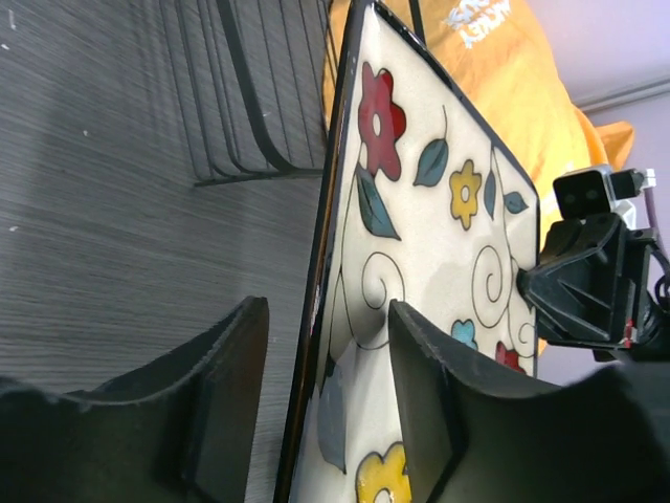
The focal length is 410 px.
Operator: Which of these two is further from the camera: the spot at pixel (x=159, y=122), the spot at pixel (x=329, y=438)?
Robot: I think the spot at pixel (x=159, y=122).
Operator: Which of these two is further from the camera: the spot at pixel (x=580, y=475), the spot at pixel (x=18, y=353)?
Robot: I think the spot at pixel (x=18, y=353).
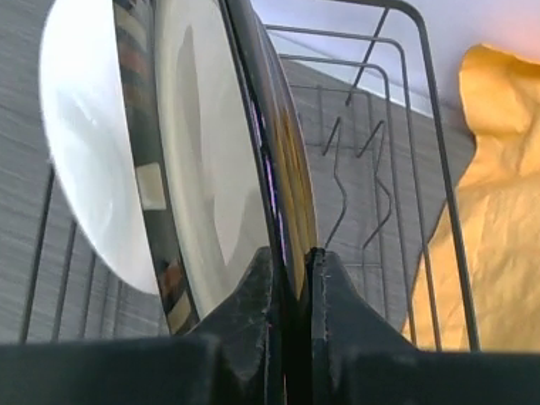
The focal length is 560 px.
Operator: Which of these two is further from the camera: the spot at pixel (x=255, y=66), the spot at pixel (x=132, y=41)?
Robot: I think the spot at pixel (x=132, y=41).
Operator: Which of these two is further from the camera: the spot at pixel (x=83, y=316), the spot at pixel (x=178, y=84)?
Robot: I think the spot at pixel (x=83, y=316).
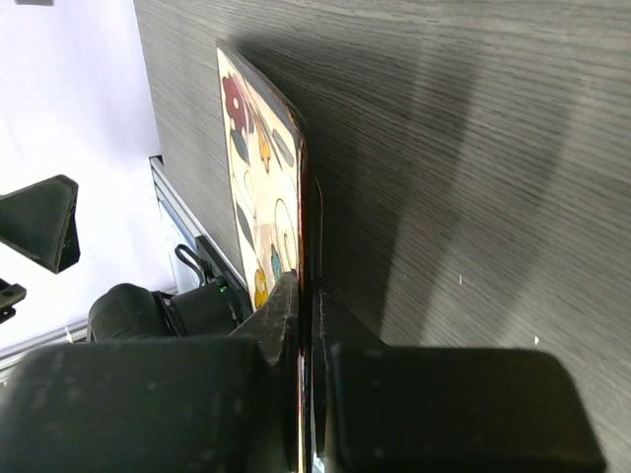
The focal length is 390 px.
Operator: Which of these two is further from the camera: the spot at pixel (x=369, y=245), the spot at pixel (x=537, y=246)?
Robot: I think the spot at pixel (x=369, y=245).
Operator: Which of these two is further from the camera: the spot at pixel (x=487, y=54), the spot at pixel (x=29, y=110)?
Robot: I think the spot at pixel (x=29, y=110).
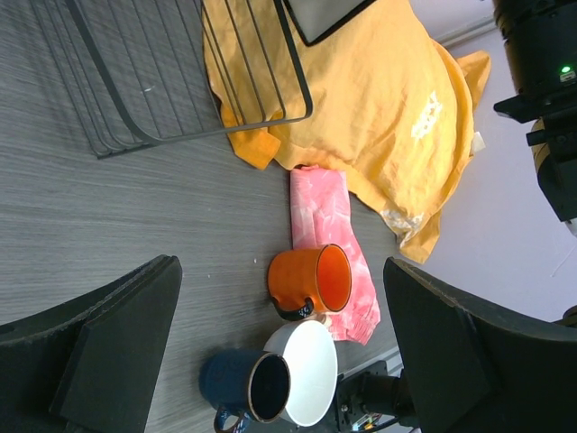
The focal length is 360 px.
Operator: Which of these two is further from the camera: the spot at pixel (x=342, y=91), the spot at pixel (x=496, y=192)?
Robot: I think the spot at pixel (x=496, y=192).
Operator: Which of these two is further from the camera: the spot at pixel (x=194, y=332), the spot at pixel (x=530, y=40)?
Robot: I think the spot at pixel (x=194, y=332).
